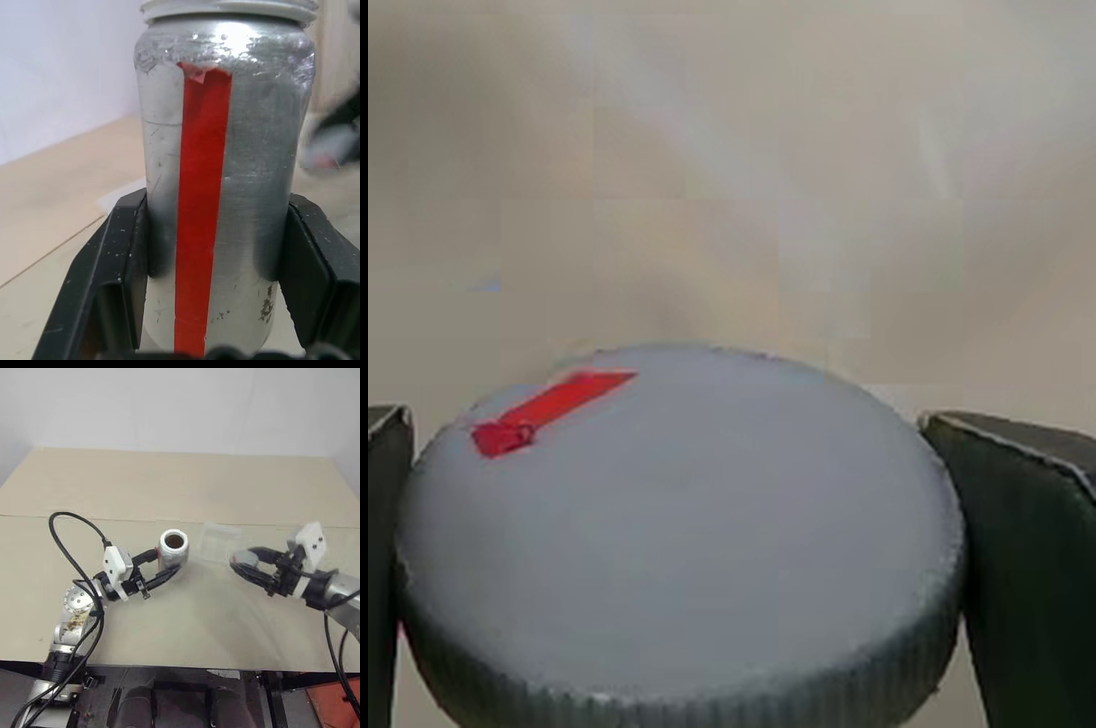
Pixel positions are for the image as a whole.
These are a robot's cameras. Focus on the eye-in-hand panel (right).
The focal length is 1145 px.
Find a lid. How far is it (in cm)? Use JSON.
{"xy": [675, 559], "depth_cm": 8.6}
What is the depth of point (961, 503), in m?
0.09
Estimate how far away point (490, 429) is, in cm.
10.3
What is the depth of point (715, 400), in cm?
10.4
